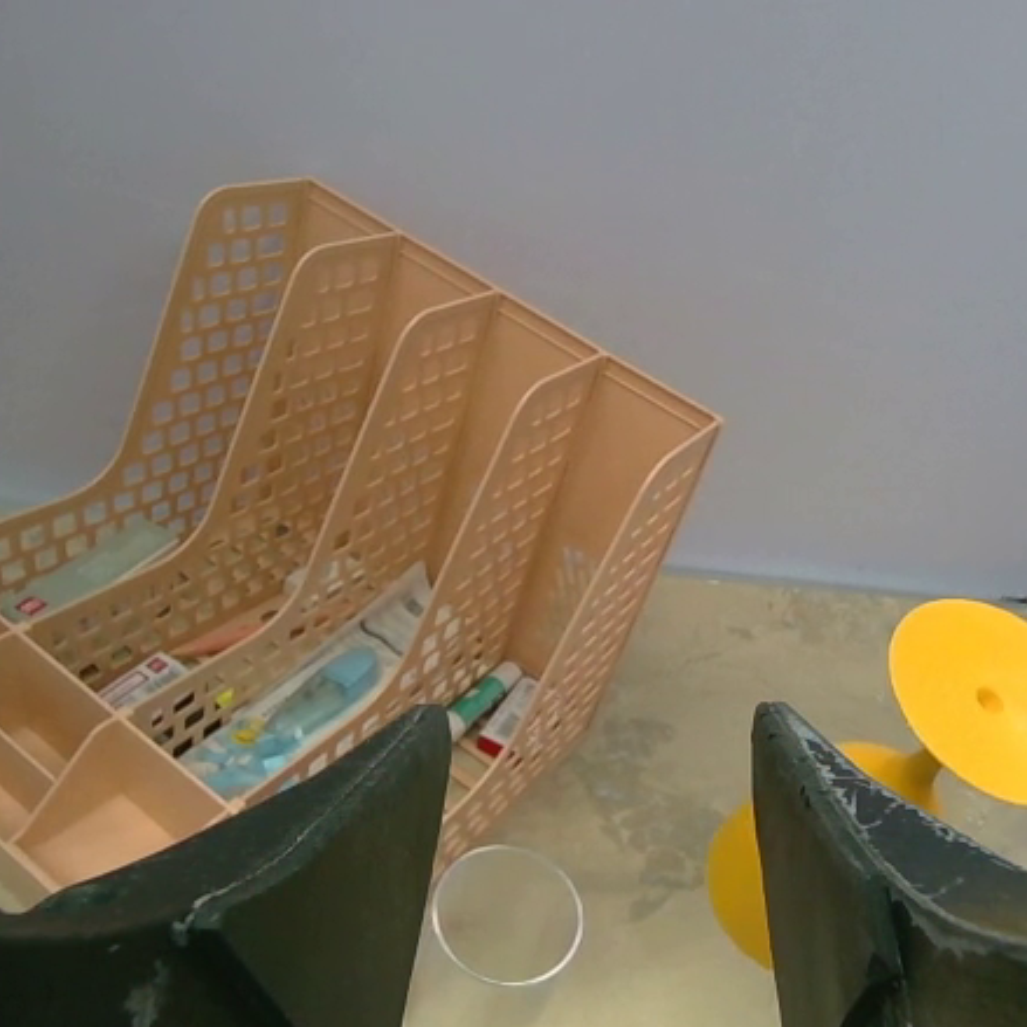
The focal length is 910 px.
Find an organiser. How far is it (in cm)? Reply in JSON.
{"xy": [422, 422], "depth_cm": 55.3}
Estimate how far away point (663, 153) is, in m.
0.633
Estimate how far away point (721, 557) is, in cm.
89.8
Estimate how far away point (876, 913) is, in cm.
7.2
